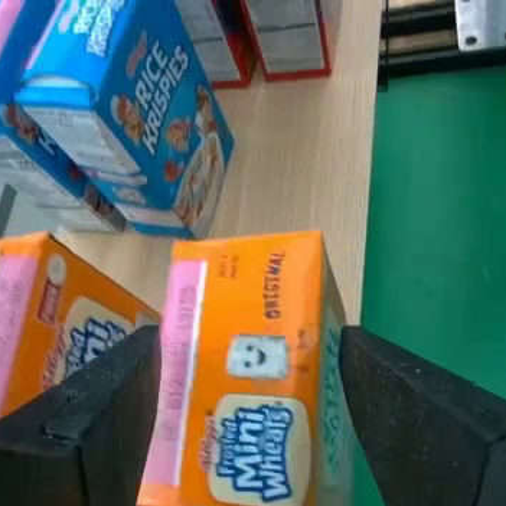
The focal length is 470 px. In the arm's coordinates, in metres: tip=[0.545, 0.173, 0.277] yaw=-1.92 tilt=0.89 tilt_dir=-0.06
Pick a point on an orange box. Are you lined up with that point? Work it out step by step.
Orange box: pixel (240, 389)
Going straight down, the gripper lands at: (252, 345)
Error right in the picture: about -0.004 m
Error up in the picture: about -0.010 m
Picture right, in the arm's axes = (cos(yaw), sin(yaw)) = (cos(-1.92), sin(-1.92)) = (-0.342, -0.940)
Picture up, in the arm's axes = (-sin(yaw), cos(yaw)) = (0.940, -0.342)
Move = error right * picture right + error up * picture up = -0.004 * (-0.342, -0.940) + (-0.010) * (0.940, -0.342) = (-0.008, 0.007) m
Goal = tip + move = (0.545, 0.173) + (-0.008, 0.007) = (0.537, 0.180) m
Distance to move = sqrt((-0.008)^2 + 0.007^2) = 0.011 m
Lined up (within 0.02 m)? 0.011 < 0.02, so yes
